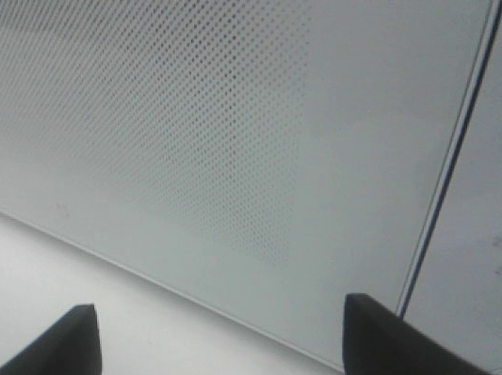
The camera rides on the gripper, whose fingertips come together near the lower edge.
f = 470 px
<question>From this vantage point, how far off is the microwave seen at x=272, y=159, in inches? A rough figure will do. Digits only.</question>
<answer>6</answer>
<question>is the gripper right of the microwave
Return a boolean.</question>
<answer>false</answer>
